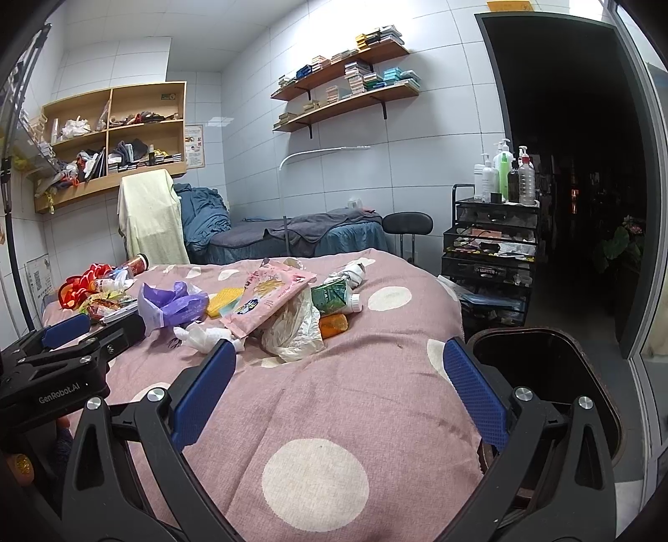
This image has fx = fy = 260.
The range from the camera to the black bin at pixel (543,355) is 0.32m.
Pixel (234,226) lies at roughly 2.33m from the camera.
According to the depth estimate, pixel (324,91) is 1.62m from the camera.
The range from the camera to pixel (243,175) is 2.64m.
